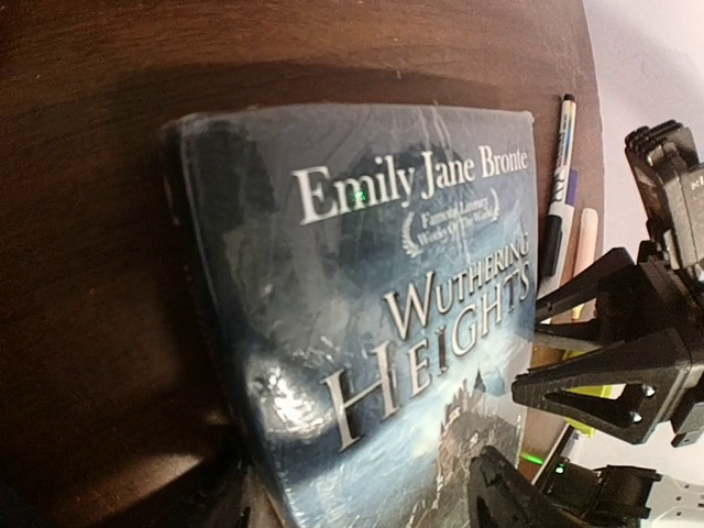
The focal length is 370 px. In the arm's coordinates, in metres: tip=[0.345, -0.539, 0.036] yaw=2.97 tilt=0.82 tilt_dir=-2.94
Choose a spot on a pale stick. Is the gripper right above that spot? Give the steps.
Pale stick: at (583, 248)
Going straight down, the gripper lands at: (357, 462)
Offset right in the image ≈ 0.277 m
Offset up in the image ≈ 0.047 m
Image right, in the arm's axes = (cos(yaw), sin(yaw)) = (cos(2.97), sin(2.97)) = (-0.985, 0.171)
Image up, in the arm's axes = (-sin(yaw), cos(yaw)) = (-0.171, -0.985)
Move = offset right × image right + offset up × image up = 0.277 × (-0.985, 0.171) + 0.047 × (-0.171, -0.985) = (-0.281, 0.001) m
Target = tip + move = (0.345, -0.539) + (-0.281, 0.001) = (0.064, -0.538) m
Length of the move = √((-0.281)² + 0.001²) = 0.281 m
Lined up (within 0.02 m)? 0.281 ≥ 0.02, so no
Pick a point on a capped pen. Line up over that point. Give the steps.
Capped pen: at (560, 182)
Going straight down, the gripper lands at: (357, 462)
Offset right in the image ≈ 0.189 m
Offset up in the image ≈ 0.095 m
Image right, in the arm's axes = (cos(yaw), sin(yaw)) = (cos(2.97), sin(2.97)) = (-0.985, 0.171)
Image up, in the arm's axes = (-sin(yaw), cos(yaw)) = (-0.171, -0.985)
Move = offset right × image right + offset up × image up = 0.189 × (-0.985, 0.171) + 0.095 × (-0.171, -0.985) = (-0.202, -0.061) m
Target = tip + move = (0.345, -0.539) + (-0.202, -0.061) = (0.143, -0.600) m
Length of the move = √((-0.202)² + (-0.061)²) = 0.211 m
Already lined up (within 0.02 m)? 0.211 ≥ 0.02, so no
